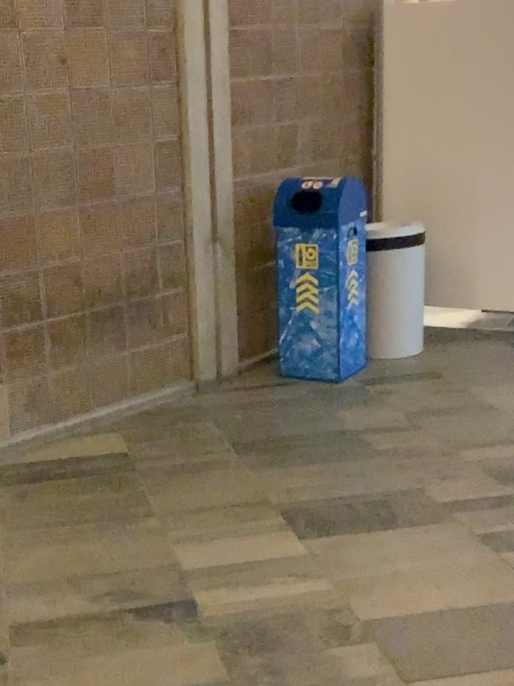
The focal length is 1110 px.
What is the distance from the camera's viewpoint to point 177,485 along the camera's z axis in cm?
447

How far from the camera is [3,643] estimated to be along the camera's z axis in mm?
3256

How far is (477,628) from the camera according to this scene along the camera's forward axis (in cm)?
329

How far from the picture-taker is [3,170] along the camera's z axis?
482 centimetres

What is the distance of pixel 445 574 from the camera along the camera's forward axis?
365 centimetres

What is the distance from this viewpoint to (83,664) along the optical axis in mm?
3134

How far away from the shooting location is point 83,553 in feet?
12.7

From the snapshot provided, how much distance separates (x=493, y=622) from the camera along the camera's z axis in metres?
3.32

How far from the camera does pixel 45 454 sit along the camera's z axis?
15.8ft
